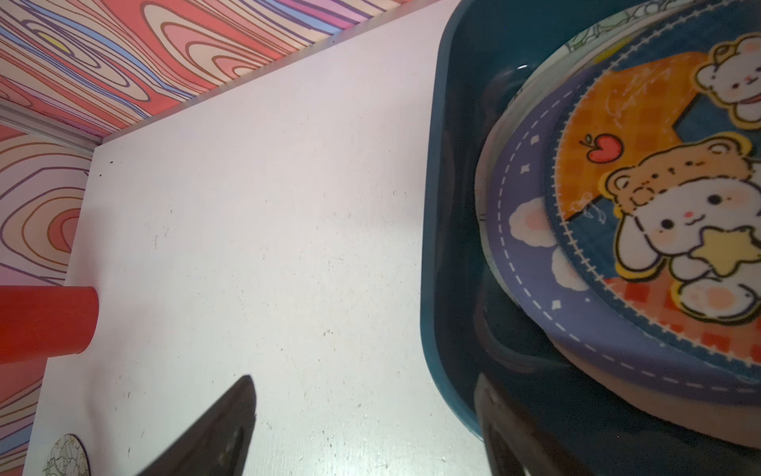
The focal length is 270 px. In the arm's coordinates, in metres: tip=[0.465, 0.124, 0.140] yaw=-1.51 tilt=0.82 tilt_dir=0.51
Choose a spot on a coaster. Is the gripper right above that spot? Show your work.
Coaster: pixel (654, 159)
Going straight down, the gripper lands at: (438, 349)
Offset right in the picture ≈ 0.126 m
Offset up in the picture ≈ 0.099 m
Picture right, in the arm's axes = (cos(yaw), sin(yaw)) = (cos(-1.51), sin(-1.51)) = (0.061, -0.998)
Picture up, in the arm's axes = (-sin(yaw), cos(yaw)) = (0.998, 0.061)
Move = offset right × picture right + offset up × picture up = 0.126 × (0.061, -0.998) + 0.099 × (0.998, 0.061) = (0.106, -0.120) m
Goal = tip + move = (0.465, 0.124) + (0.106, -0.120) = (0.571, 0.004) m
Length of the move = √(0.106² + (-0.120)²) = 0.160 m
Lined up (within 0.02 m)? 0.160 ≥ 0.02, so no
